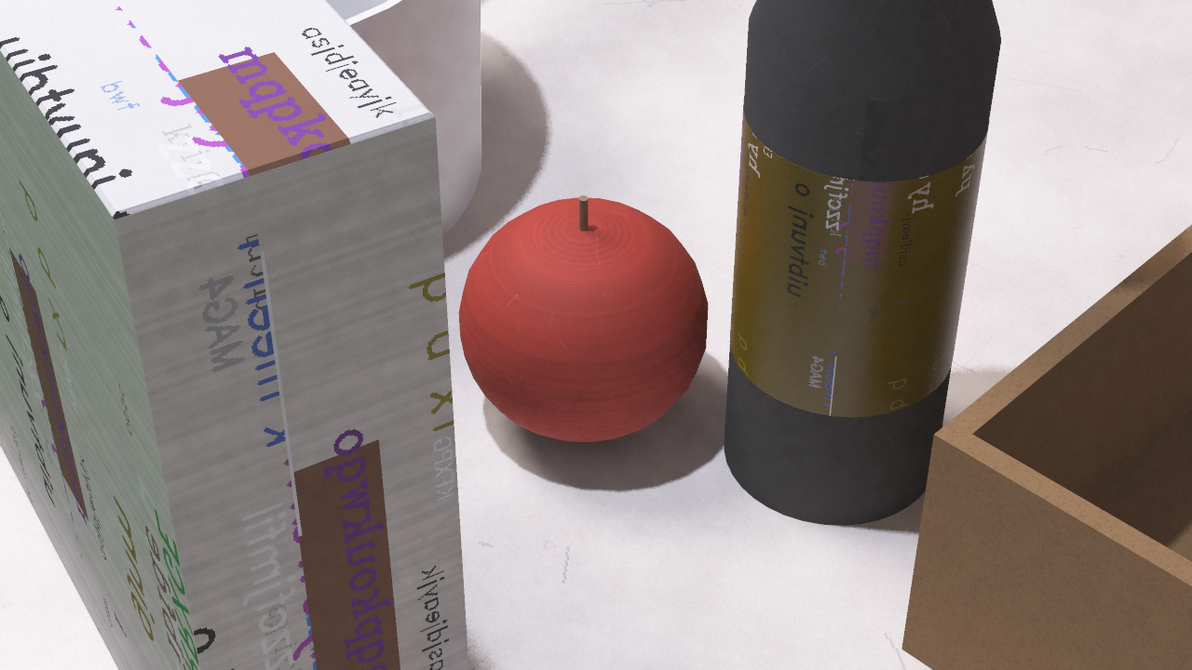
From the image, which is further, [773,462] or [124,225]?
[773,462]

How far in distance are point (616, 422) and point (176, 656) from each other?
162mm

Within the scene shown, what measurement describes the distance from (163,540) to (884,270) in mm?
193

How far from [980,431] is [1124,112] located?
0.269m

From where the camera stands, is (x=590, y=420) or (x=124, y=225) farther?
(x=590, y=420)

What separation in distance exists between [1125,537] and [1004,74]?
31.1 centimetres

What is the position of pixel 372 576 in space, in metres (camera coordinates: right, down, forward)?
(-0.045, 0.049, 0.409)

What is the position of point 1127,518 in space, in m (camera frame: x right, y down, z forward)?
(0.144, 0.050, 0.544)

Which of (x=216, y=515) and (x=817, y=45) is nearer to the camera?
(x=216, y=515)

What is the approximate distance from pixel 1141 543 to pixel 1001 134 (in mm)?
276

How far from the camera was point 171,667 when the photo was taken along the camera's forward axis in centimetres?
43.0

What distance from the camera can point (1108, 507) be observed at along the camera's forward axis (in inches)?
21.56

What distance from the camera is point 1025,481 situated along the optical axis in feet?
1.485

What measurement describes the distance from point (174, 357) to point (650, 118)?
0.367 metres

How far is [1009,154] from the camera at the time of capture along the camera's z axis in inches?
26.76

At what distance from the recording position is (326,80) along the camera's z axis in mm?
356

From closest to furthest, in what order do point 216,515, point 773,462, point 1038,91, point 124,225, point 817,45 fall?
1. point 124,225
2. point 216,515
3. point 817,45
4. point 773,462
5. point 1038,91

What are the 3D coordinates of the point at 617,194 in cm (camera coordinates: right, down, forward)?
(0.7, -4.6, 66.2)

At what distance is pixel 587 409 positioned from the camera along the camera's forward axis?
538mm

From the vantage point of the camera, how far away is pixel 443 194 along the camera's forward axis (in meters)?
0.635

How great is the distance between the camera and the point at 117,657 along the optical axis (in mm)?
501

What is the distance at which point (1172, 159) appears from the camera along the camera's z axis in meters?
0.677

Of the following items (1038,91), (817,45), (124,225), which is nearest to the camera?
(124,225)
